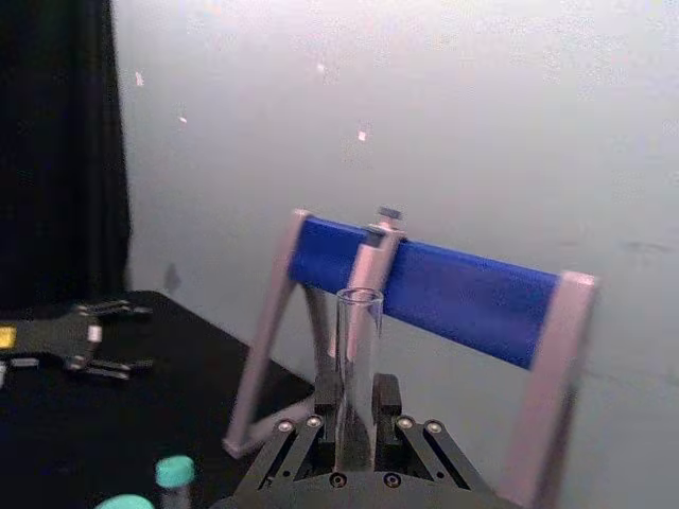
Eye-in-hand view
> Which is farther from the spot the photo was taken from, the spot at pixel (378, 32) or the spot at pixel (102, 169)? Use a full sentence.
Comparing the spot at pixel (102, 169) and the spot at pixel (378, 32), the more distant object is the spot at pixel (102, 169).
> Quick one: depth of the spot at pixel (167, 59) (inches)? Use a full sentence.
The range from the camera to the spot at pixel (167, 59) is 31.3 inches.
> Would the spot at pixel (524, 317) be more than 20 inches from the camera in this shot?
No
